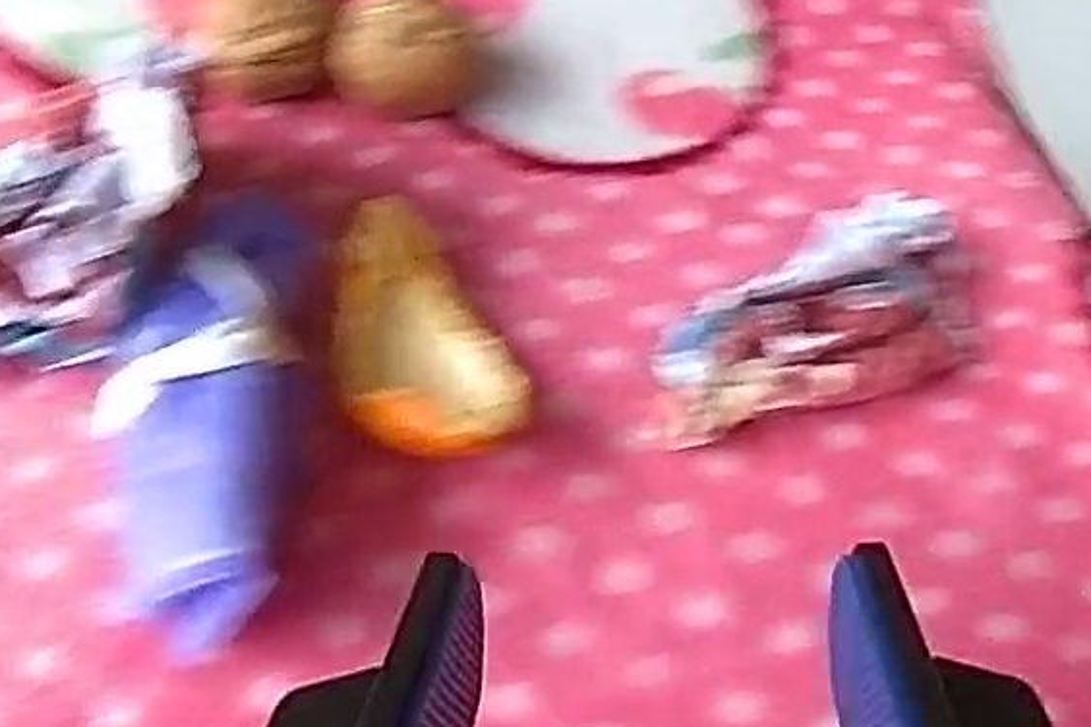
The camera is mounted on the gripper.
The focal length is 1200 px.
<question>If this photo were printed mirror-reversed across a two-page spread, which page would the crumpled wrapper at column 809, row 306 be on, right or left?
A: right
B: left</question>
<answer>B</answer>
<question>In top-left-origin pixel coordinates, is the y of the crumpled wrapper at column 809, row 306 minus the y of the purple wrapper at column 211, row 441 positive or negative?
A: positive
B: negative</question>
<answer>B</answer>
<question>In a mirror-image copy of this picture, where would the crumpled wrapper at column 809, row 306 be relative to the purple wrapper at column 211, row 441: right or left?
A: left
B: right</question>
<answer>A</answer>
